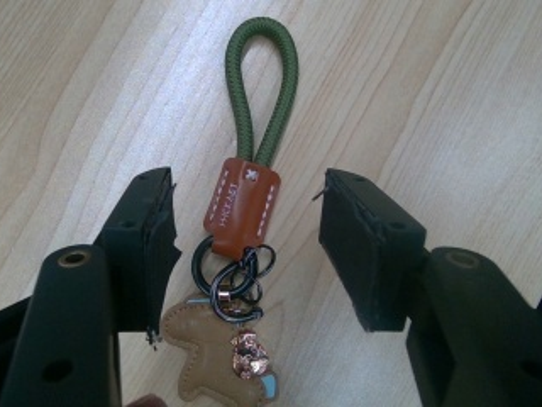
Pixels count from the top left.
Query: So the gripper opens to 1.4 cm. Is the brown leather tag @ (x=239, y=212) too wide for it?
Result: Yes.
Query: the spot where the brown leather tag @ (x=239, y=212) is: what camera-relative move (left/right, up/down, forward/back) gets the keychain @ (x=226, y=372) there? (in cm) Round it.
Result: right 1; up 7; back 0
